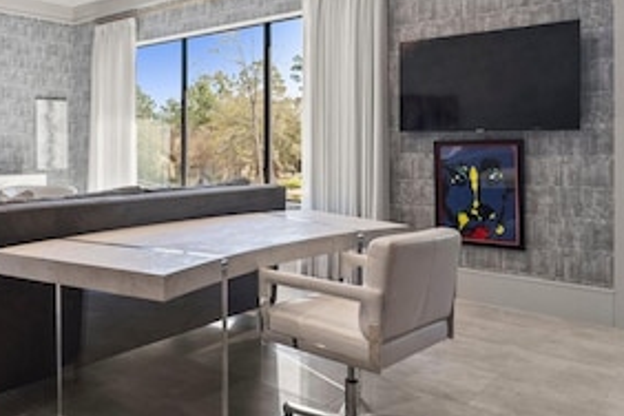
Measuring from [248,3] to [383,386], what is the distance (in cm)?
398

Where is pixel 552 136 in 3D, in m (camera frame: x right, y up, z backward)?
(1.54, 0.51, -4.27)

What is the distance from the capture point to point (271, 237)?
8.83ft

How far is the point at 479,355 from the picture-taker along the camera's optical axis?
360 cm

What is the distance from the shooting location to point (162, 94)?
6.66 m

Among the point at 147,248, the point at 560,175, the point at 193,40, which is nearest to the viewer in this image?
the point at 147,248

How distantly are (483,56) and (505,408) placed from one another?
2.43m

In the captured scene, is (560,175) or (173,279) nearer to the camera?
(173,279)

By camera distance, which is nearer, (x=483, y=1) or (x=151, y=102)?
(x=483, y=1)

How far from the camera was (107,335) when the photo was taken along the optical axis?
2.93 metres

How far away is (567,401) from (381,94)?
8.51 ft

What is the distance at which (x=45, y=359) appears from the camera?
263cm

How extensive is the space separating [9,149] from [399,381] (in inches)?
216

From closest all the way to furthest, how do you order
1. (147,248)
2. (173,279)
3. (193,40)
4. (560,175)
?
(173,279) → (147,248) → (560,175) → (193,40)

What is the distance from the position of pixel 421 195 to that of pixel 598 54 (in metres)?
1.50

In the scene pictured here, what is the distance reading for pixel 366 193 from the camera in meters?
4.98

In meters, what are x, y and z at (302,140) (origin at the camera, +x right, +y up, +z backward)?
(-0.13, 0.64, -5.51)

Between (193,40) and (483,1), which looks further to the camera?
(193,40)

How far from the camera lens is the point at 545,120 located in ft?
13.7

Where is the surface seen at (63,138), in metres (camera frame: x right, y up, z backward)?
(-3.15, 0.88, -7.17)

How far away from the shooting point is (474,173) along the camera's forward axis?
179 inches

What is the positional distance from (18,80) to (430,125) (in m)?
4.85

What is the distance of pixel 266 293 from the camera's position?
9.00 feet
